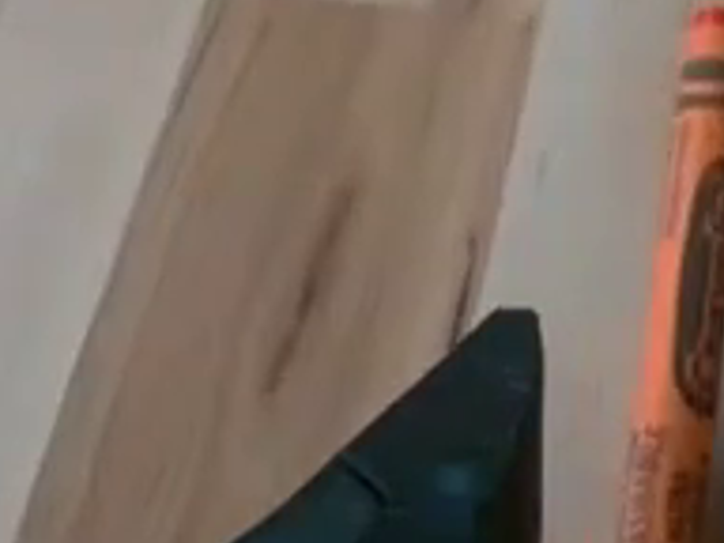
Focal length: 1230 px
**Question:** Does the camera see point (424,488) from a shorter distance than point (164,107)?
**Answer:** yes

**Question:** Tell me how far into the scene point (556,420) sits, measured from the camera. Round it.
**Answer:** About 13 centimetres.

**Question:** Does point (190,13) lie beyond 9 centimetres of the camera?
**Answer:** yes

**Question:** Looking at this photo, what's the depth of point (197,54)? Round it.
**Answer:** Maybe 16 centimetres.

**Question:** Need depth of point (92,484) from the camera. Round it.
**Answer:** It's 14 centimetres away.

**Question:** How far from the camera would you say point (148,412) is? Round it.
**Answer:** It's roughly 14 centimetres from the lens.

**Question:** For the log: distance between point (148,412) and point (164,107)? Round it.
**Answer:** That's roughly 4 centimetres.

